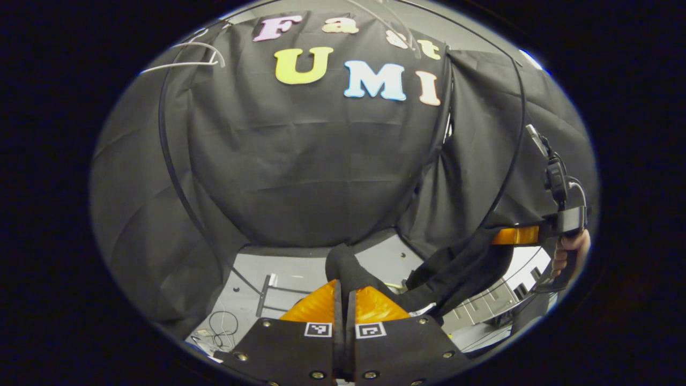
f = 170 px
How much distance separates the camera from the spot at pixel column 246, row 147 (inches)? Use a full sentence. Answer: In camera coordinates, the spot at pixel column 246, row 147 has a depth of 31.6 in.
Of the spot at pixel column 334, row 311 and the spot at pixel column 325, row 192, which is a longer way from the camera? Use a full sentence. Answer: Comparing the spot at pixel column 325, row 192 and the spot at pixel column 334, row 311, the more distant object is the spot at pixel column 325, row 192.
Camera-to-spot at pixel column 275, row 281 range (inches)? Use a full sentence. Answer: From the viewpoint of this photo, the spot at pixel column 275, row 281 is 37.8 in away.
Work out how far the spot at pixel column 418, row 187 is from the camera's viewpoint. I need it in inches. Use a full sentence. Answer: The spot at pixel column 418, row 187 has a depth from the camera of 49.0 in.
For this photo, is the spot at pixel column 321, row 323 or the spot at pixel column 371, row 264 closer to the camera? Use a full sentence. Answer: Out of the spot at pixel column 321, row 323 and the spot at pixel column 371, row 264, closest to the camera is the spot at pixel column 321, row 323.
